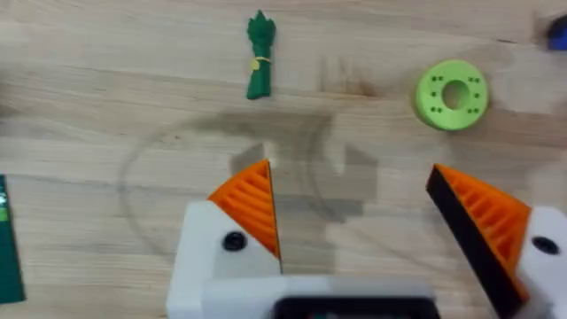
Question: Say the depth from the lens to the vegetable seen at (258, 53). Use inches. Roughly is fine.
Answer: approximately 15 inches

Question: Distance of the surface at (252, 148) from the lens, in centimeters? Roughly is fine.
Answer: approximately 42 centimeters

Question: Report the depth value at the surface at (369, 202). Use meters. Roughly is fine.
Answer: approximately 0.43 meters

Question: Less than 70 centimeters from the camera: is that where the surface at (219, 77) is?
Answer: yes

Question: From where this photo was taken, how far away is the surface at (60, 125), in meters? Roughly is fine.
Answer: approximately 0.40 meters

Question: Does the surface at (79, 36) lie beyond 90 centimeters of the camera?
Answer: no

